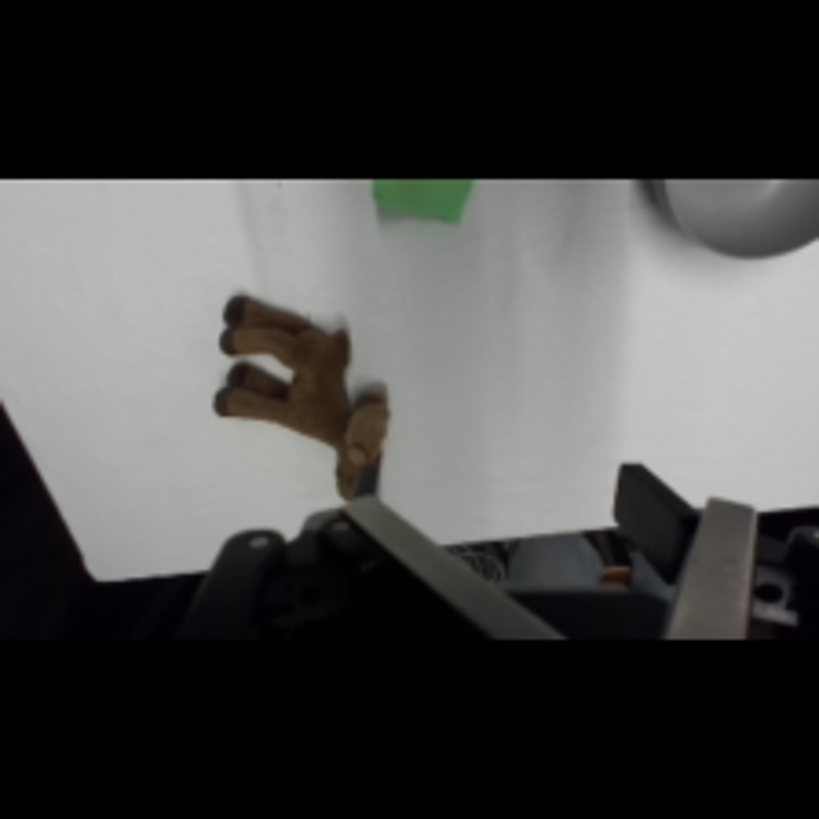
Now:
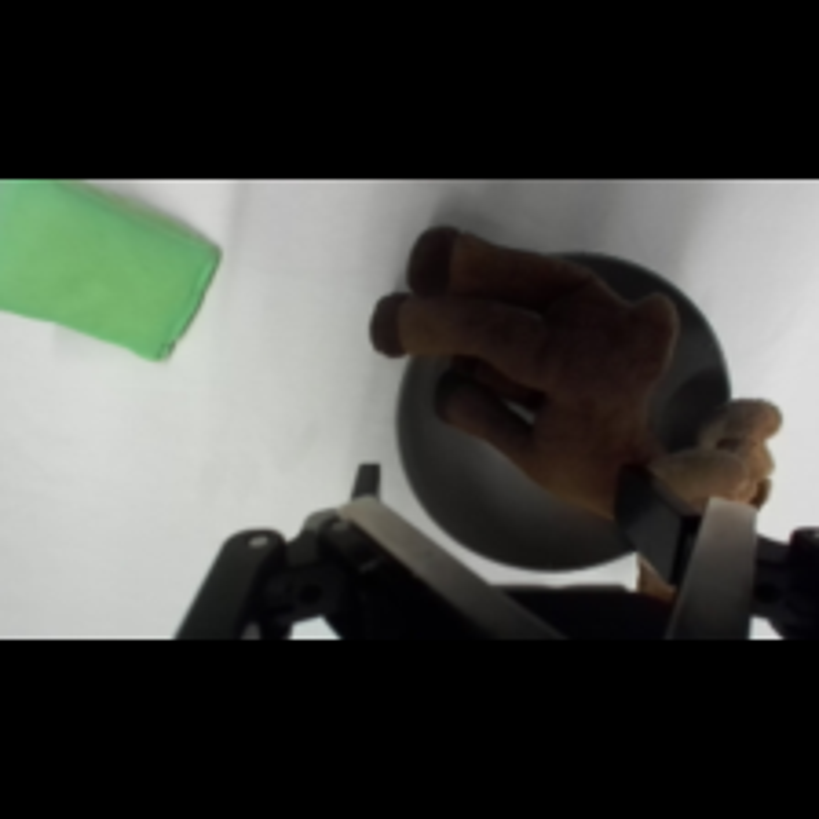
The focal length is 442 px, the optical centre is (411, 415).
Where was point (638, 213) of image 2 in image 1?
out of view
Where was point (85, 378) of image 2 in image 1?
[407, 254]
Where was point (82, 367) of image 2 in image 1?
[404, 247]
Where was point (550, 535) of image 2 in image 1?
[776, 228]
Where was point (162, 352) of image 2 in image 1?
[461, 211]
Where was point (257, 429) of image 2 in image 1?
[529, 248]
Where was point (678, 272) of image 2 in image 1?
out of view
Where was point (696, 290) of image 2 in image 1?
out of view
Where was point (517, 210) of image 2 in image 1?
out of view
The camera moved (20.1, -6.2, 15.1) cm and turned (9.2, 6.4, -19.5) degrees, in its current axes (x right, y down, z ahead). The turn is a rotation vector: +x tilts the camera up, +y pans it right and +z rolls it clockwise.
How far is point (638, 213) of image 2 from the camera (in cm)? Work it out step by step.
In image 1: out of view, so can't triangulate
Depth by eye ≈ 26.2 cm
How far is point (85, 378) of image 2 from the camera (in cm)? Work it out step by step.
In image 1: (407, 254)
Lens distortion: small
Corrected for the turn = (407, 254) rotated by (-9.2, -6.4, 19.5) degrees = (400, 329)
Shift in x = 400 - 85 = 315 px
Pixels from centre = 400 - 411 = -11 px
Depth = (focal length × move right - pixels from centre × move ahead) / shift = (442 × 20.1 - (-11) × 15.1) / 315 = (8884.2 - (-166.1)) / 315 = 9050.3 / 315 = 28.7 cm
